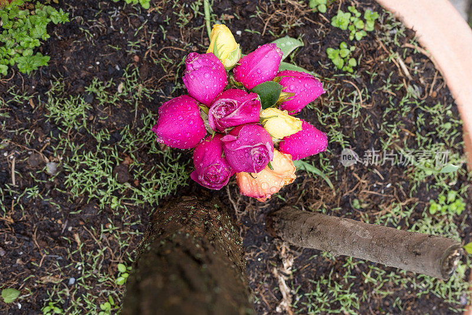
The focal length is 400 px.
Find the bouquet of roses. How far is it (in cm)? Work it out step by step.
Position in the image: (242, 117)
Opposite edges: (186, 57), (295, 178)
Apparent span = √((295 − 186)² + (178 − 57)²) = 163 px
True span ≈ 12.2 cm
Distance = focal length × true span ÷ apparent span = 400 × 12.2 ÷ 163 = 29.9 cm
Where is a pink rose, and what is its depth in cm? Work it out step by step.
Position in the image: (211, 164)
Opposite edges: (209, 136), (213, 188)
Apparent span = √((213 − 209)² + (188 − 136)²) = 52 px
True span ≈ 3.9 cm
Distance = focal length × true span ÷ apparent span = 400 × 3.9 ÷ 52 = 30.0 cm
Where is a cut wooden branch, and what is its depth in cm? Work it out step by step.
Position in the image: (367, 242)
Opposite edges: (270, 221), (458, 260)
Apparent span = √((458 − 270)² + (260 − 221)²) = 192 px
True span ≈ 14.9 cm
Distance = focal length × true span ÷ apparent span = 400 × 14.9 ÷ 192 = 31.0 cm
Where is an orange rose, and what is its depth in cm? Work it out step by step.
Position in the image: (268, 178)
Opposite edges: (241, 192), (293, 165)
Apparent span = √((293 − 241)² + (192 − 165)²) = 59 px
True span ≈ 4.6 cm
Distance = focal length × true span ÷ apparent span = 400 × 4.6 ÷ 59 = 31.2 cm
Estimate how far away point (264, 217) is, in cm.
44.7
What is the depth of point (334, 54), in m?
0.447
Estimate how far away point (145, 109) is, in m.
0.420
